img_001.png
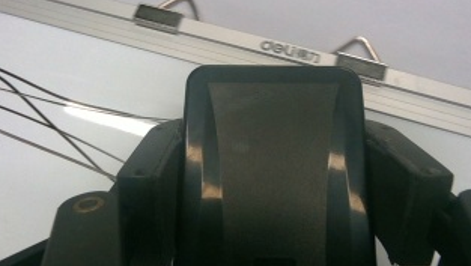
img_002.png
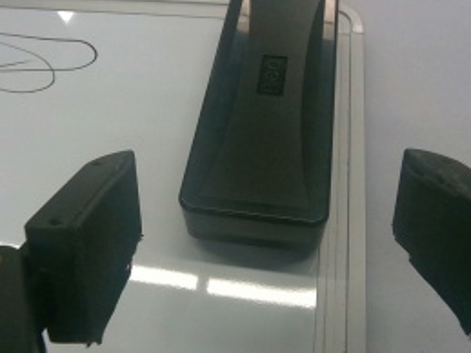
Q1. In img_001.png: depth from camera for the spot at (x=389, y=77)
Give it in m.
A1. ~0.116 m

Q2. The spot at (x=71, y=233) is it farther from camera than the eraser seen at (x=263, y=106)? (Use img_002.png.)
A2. no

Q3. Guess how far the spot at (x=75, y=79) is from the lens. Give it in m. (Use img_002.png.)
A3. ~0.204 m

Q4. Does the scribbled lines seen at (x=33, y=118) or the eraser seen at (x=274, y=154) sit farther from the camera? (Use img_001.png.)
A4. the scribbled lines

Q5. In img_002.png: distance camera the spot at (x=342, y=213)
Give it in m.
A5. ~0.159 m

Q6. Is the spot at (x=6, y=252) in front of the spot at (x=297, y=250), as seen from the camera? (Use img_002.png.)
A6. yes

